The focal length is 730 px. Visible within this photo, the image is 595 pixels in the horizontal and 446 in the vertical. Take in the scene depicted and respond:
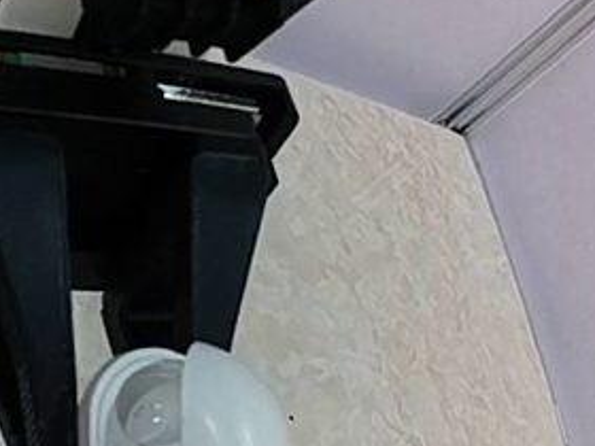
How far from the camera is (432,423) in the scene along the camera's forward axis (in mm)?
565

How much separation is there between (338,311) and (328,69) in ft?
1.10

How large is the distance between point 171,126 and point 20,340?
57mm

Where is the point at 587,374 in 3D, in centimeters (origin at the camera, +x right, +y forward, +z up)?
(29.9, 69.1, -14.7)

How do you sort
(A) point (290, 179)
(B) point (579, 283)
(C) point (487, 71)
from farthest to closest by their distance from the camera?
(C) point (487, 71)
(B) point (579, 283)
(A) point (290, 179)

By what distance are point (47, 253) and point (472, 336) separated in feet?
1.91

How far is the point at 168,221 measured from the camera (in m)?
0.16

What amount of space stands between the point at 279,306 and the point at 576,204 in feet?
1.28

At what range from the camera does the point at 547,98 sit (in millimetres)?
797

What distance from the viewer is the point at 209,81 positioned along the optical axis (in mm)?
172

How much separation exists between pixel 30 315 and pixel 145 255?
0.05 metres

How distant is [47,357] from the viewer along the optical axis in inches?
4.81

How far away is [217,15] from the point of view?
0.12 metres

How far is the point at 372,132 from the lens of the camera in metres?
0.74

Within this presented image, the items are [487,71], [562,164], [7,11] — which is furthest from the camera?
[487,71]

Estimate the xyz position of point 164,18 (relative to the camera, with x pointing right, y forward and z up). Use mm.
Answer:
(-22, 119, 35)

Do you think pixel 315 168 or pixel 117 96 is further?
pixel 315 168

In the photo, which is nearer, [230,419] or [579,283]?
[230,419]

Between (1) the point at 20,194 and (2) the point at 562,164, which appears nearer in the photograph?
(1) the point at 20,194

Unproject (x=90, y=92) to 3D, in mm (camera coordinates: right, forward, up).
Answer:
(-43, 147, 28)

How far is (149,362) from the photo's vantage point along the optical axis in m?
0.12

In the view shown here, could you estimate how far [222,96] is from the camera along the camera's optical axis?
0.17m

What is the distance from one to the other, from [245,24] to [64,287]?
5.8cm
